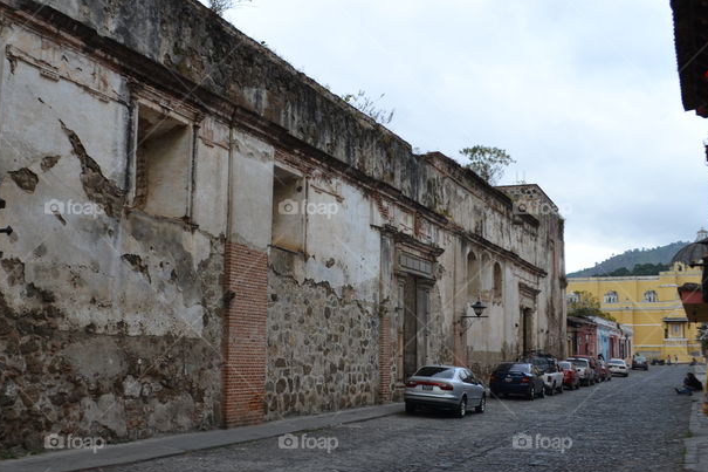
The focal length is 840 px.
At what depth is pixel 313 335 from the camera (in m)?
19.2

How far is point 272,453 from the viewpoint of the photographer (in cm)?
1286

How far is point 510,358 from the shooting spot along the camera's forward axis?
37.6 m

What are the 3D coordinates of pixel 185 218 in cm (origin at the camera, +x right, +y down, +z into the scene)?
(-305, -32, 1494)

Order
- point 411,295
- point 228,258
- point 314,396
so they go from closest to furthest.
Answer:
point 228,258, point 314,396, point 411,295

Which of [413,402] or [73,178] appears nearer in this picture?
[73,178]

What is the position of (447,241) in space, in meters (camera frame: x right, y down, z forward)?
(3.19, 0.20, 29.13)

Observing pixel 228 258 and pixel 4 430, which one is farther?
pixel 228 258

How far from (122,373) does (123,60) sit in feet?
16.5

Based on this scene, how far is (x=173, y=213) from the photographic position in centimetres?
1494

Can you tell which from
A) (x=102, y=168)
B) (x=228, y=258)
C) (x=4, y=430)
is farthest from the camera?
(x=228, y=258)

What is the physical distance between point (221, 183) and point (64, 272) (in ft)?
16.1

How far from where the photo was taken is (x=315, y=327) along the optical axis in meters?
19.3

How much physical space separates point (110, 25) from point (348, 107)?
31.4 feet

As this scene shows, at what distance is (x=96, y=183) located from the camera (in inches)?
497

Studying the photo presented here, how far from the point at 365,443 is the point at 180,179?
5.71 metres

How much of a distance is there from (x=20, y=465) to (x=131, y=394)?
2.99m

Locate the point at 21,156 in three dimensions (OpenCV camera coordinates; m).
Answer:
(-4.58, -1.10, 11.20)

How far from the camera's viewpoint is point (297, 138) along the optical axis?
18842 mm

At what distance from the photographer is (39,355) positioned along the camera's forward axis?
11249 mm

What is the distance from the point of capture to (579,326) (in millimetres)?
60530

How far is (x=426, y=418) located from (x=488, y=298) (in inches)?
609

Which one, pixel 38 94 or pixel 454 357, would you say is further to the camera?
pixel 454 357
